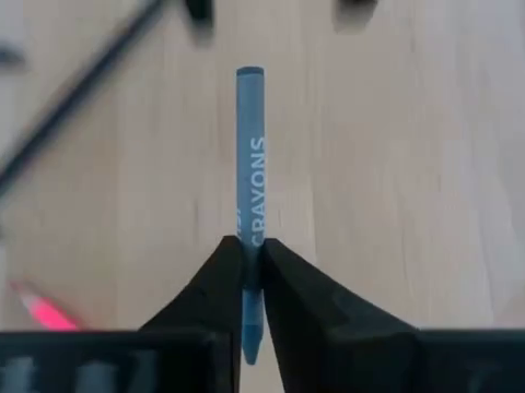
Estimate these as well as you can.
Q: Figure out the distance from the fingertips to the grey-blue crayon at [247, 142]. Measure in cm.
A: The gap between the jaw tips and the grey-blue crayon at [247, 142] is about 3.5 cm.
